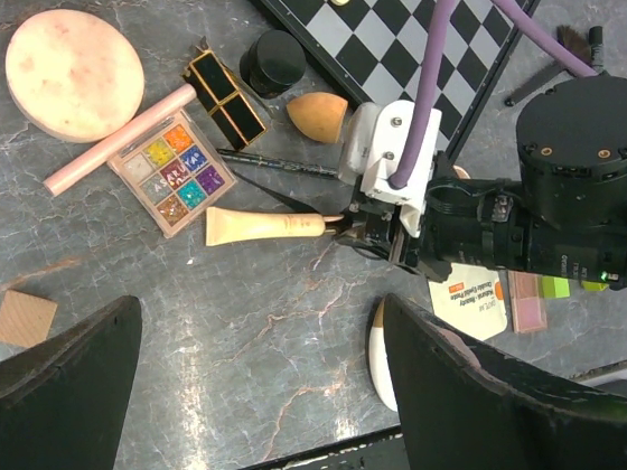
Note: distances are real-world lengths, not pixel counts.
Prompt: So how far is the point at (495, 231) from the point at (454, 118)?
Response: 230 mm

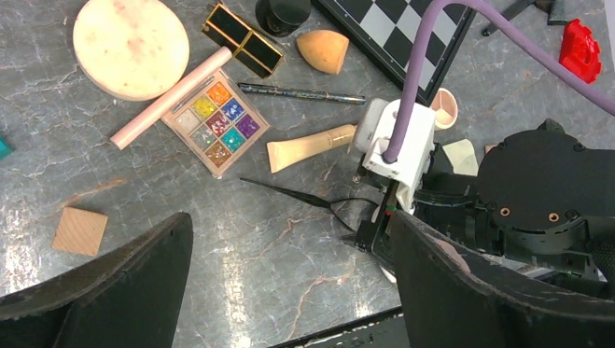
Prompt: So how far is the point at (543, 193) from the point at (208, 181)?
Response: 254 mm

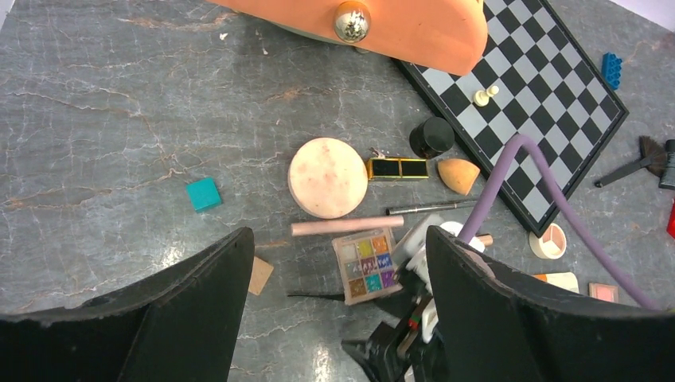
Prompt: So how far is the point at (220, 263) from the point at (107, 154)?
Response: 287 mm

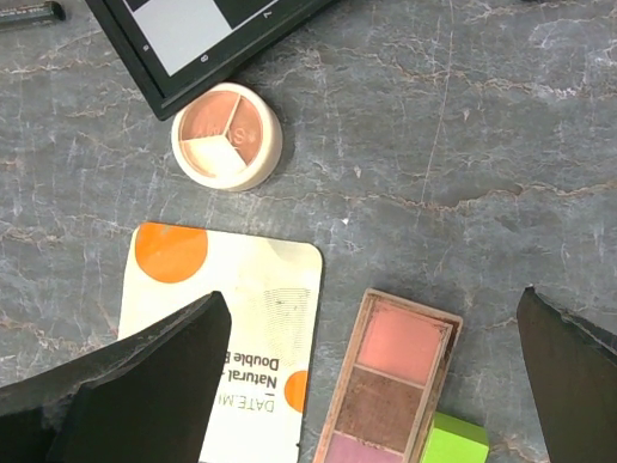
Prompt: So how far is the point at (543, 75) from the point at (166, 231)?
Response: 196 mm

